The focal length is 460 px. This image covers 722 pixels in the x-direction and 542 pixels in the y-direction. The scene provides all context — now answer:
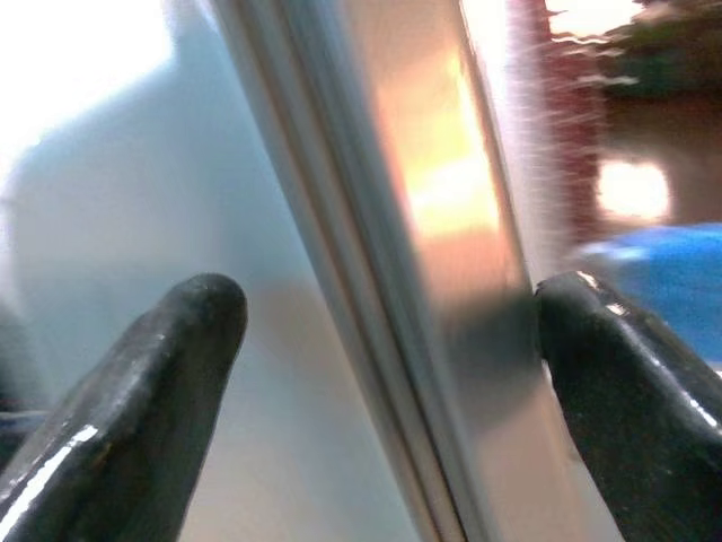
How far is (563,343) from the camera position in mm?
87

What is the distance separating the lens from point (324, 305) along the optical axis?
0.095m

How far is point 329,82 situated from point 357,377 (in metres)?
0.057

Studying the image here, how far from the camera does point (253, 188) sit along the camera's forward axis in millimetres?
95

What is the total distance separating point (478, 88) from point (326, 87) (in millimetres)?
30

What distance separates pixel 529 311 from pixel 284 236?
52mm

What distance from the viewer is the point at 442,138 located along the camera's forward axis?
82mm

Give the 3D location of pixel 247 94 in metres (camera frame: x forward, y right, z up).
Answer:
(0.082, -0.020, 0.031)

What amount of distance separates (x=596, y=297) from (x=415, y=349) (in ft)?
0.110

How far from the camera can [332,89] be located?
0.078 m

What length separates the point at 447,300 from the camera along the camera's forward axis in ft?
0.276

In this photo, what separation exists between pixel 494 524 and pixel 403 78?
8.9cm

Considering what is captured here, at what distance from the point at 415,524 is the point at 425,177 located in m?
0.075

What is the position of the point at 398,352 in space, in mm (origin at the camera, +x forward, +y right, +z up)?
(89, 7, -17)

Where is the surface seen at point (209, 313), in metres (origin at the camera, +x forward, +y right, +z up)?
(0.080, -0.027, -0.008)

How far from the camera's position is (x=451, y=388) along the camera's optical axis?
8.6 cm

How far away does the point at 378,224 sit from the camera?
8.3 cm

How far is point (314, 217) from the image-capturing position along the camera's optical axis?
0.291ft
